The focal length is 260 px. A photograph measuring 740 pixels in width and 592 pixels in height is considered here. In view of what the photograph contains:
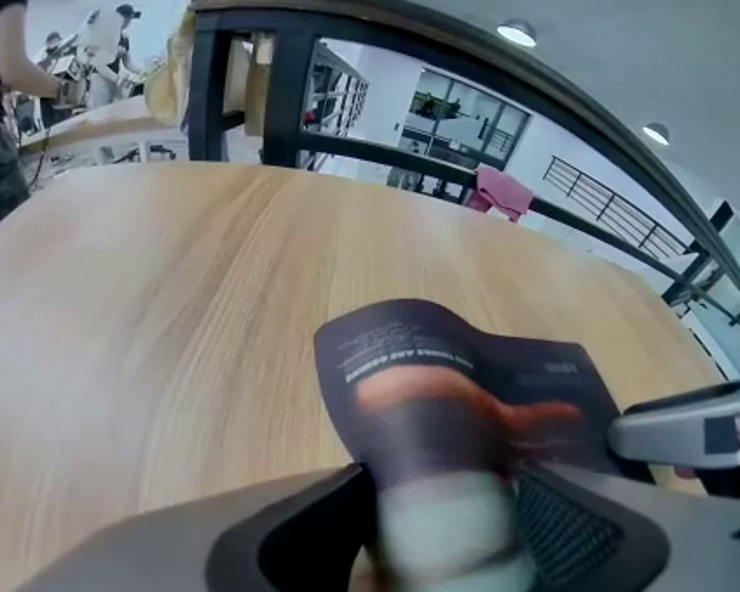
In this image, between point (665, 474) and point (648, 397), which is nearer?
point (665, 474)

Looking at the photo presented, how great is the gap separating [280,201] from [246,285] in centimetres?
13.1

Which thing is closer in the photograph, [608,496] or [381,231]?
[608,496]

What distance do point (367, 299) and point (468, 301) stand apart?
8.2 centimetres

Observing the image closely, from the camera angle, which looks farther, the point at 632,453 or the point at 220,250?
the point at 220,250

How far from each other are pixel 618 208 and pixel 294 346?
7.22m

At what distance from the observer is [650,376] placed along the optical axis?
16.5cm

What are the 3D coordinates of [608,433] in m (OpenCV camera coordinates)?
(0.133, 0.078, 0.096)

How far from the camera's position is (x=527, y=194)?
46.1 centimetres

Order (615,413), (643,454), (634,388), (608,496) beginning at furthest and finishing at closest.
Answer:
(634,388), (615,413), (643,454), (608,496)

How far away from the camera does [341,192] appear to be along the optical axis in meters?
0.31

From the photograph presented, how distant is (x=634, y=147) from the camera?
1.122 ft

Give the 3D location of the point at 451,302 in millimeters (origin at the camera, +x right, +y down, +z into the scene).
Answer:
(61, 5, 195)

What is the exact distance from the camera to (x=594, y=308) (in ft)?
0.79

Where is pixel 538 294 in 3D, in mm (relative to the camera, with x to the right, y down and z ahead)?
(170, -6, 232)

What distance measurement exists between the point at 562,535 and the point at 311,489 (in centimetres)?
7.2

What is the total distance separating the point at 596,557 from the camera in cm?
2.6

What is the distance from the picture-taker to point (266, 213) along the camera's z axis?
0.25 m

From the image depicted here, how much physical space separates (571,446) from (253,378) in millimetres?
179

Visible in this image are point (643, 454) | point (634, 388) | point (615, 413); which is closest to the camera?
point (643, 454)

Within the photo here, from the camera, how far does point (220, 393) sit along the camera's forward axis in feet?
0.39

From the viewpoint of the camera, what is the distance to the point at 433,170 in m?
0.46

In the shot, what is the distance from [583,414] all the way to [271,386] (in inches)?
7.54
